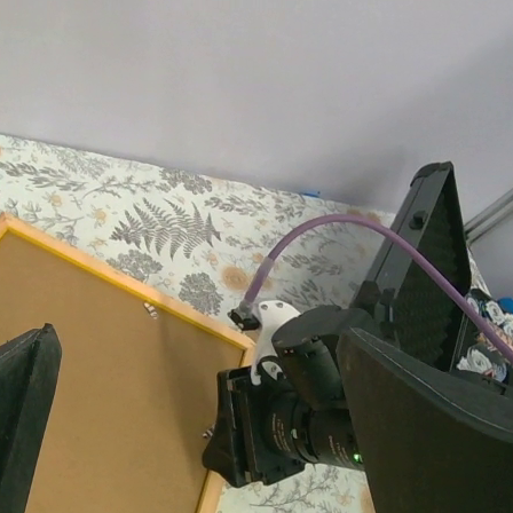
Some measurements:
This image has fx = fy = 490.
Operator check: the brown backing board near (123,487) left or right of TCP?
Left.
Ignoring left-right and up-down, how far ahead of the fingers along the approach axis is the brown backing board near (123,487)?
0.058 meters.
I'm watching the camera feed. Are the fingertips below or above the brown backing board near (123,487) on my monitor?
Above.
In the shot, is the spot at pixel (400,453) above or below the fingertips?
Below.
